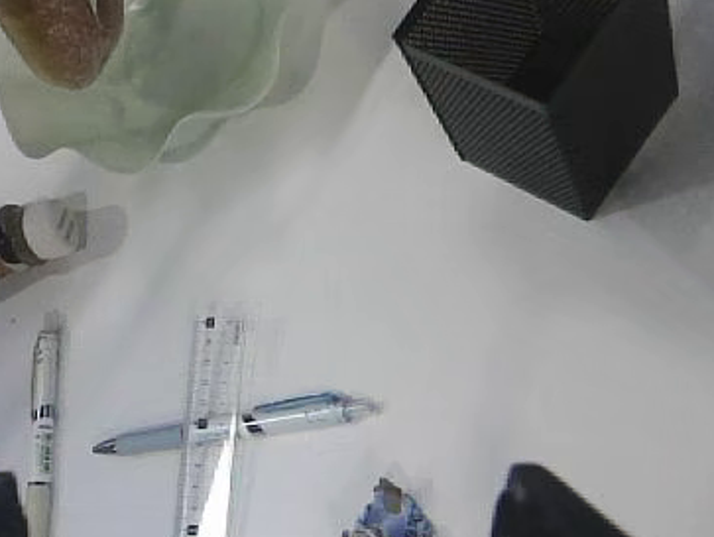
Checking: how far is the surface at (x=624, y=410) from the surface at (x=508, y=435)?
Roughly 4.8 cm.
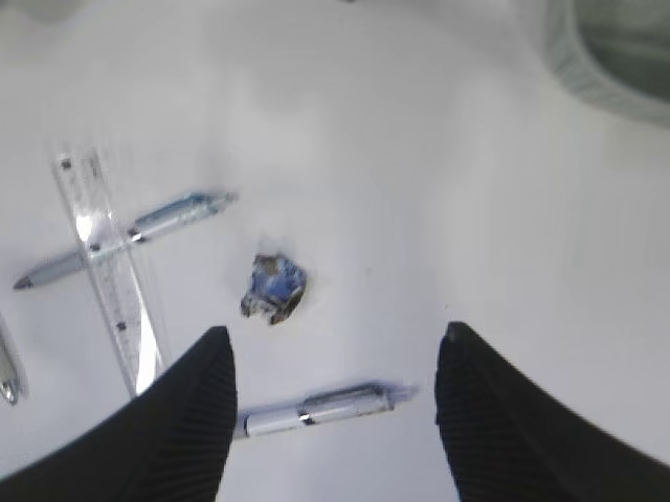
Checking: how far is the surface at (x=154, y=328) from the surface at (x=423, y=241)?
Roughly 16.6 cm.
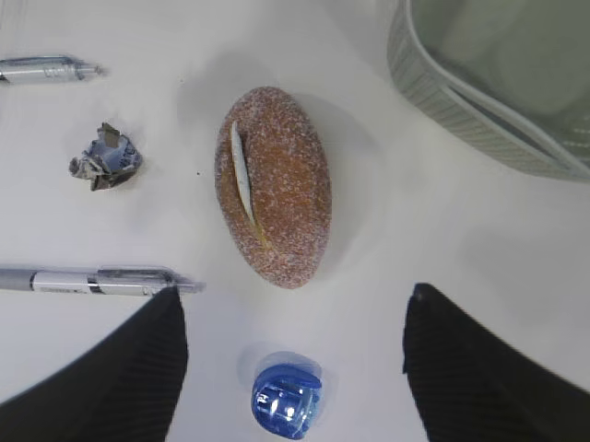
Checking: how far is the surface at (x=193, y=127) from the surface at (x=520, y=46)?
Roughly 21.9 cm.
